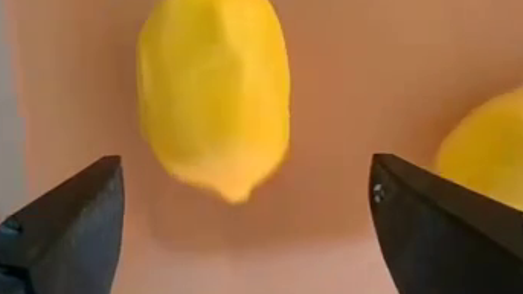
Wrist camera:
would 3 inches of forward travel leave the gripper short of the lemon at pixel column 212, row 58
Answer yes or no.
Answer:
no
For the gripper to line up with the lemon at pixel column 212, row 58, what vertical move in the tool frame is needed?
Answer:
up 0.7 inches
